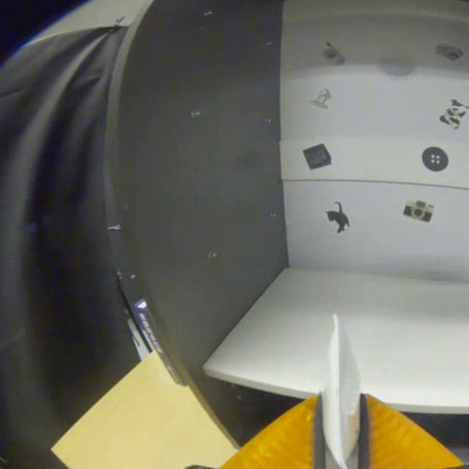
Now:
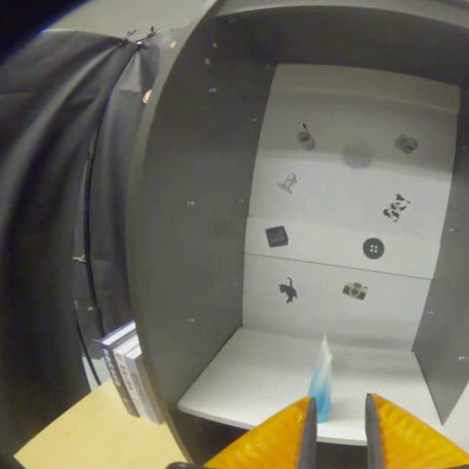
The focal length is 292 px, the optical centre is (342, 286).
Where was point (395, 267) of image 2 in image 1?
[463, 179]
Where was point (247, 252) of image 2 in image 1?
[284, 179]
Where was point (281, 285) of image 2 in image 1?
[329, 212]
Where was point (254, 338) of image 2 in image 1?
[301, 279]
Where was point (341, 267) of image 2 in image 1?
[398, 184]
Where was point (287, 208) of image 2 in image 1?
[325, 125]
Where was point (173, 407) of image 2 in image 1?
[198, 375]
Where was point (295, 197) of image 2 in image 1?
[333, 112]
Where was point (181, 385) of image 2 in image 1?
[207, 347]
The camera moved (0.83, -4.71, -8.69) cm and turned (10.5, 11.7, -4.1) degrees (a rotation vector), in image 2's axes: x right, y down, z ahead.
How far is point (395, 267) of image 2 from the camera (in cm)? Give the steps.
Match in image 1: (463, 179)
Lens distortion: too large to triangulate
Depth ≈ 51.0 cm
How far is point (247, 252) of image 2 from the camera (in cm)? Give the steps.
Match in image 1: (284, 179)
Lens distortion: too large to triangulate
Depth ≈ 50.8 cm
